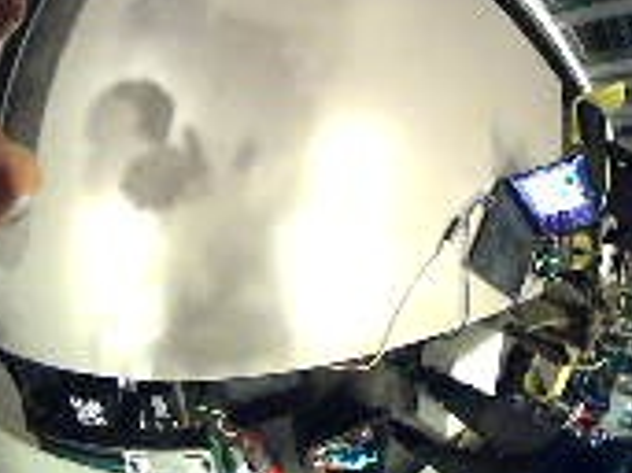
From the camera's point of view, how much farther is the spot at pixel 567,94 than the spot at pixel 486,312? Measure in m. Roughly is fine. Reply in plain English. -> In this image, the spot at pixel 567,94 is behind the spot at pixel 486,312 by roughly 1.38 m.
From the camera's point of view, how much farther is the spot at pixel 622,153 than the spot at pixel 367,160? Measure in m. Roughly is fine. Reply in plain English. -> In this image, the spot at pixel 622,153 is behind the spot at pixel 367,160 by roughly 0.36 m.
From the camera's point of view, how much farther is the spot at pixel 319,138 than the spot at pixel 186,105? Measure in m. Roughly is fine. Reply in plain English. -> In this image, the spot at pixel 319,138 is behind the spot at pixel 186,105 by roughly 0.08 m.
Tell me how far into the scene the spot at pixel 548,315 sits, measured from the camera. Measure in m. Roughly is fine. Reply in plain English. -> The camera sees the spot at pixel 548,315 at a depth of 1.21 m.
